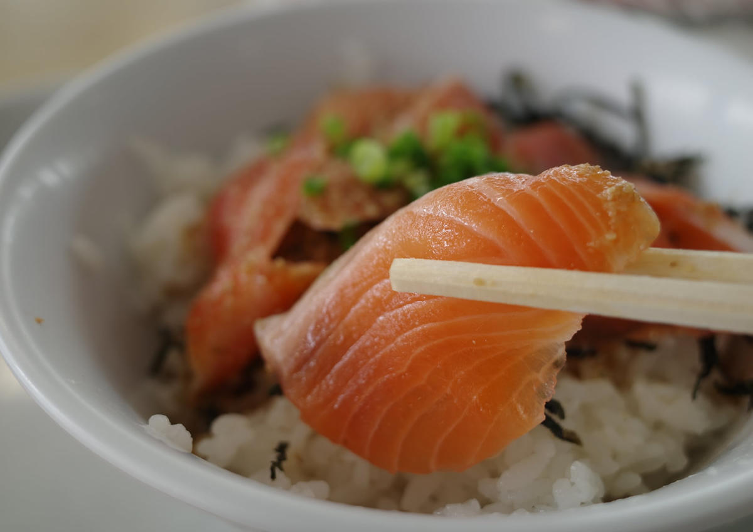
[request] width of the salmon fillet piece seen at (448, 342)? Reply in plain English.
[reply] The breadth of the salmon fillet piece seen at (448, 342) is about 0.033 meters.
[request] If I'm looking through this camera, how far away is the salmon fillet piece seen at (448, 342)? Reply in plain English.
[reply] Judging by eye, the salmon fillet piece seen at (448, 342) is 0.110 meters from the camera.
